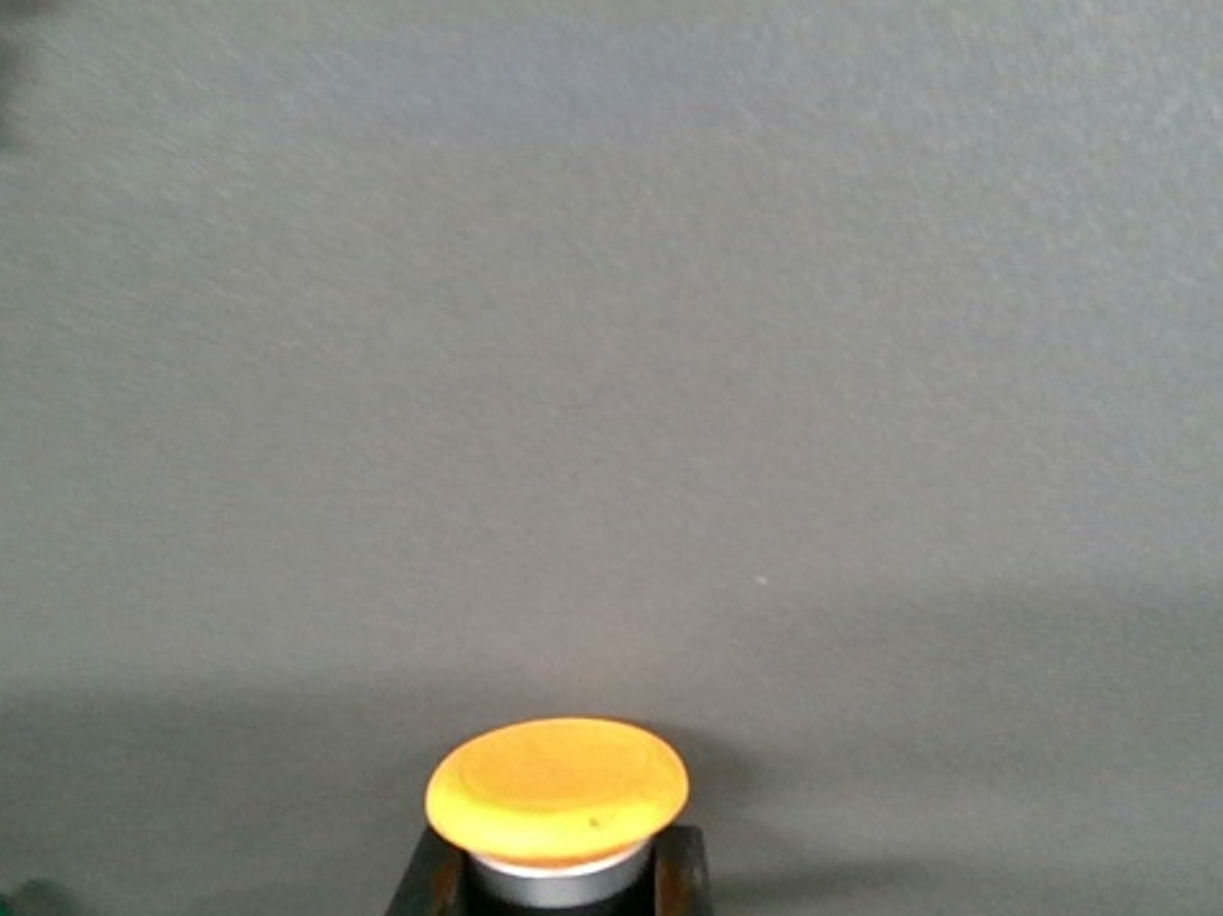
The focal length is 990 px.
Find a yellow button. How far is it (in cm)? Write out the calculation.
Position in the image: (543, 794)
Opposite edges: (428, 793), (686, 793)
Apparent span = 686 − 428 = 258 px
Real span ≈ 3.9 cm
Distance = focal length × real span ÷ apparent span = 990 × 3.9 ÷ 258 = 15.0 cm
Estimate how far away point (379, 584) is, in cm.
16.9
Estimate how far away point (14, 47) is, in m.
0.157
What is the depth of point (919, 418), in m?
0.161
